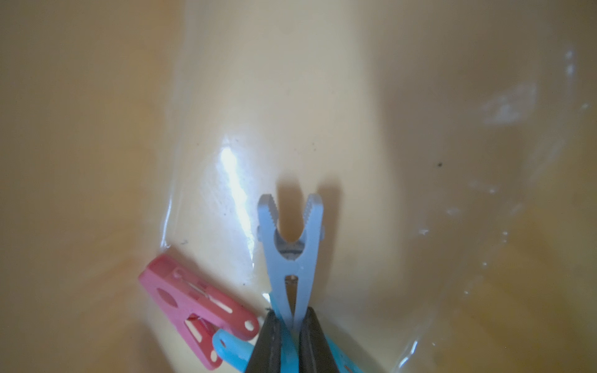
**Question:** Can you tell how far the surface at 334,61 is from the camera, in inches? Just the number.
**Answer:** 3.0

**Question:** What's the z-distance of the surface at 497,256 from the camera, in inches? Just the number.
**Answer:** 3.4

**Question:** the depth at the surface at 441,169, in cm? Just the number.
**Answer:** 8.2

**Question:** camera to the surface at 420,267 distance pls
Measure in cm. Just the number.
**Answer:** 9.2

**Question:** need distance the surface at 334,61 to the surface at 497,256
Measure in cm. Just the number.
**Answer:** 9.9

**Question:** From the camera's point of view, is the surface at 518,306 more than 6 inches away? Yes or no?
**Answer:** no

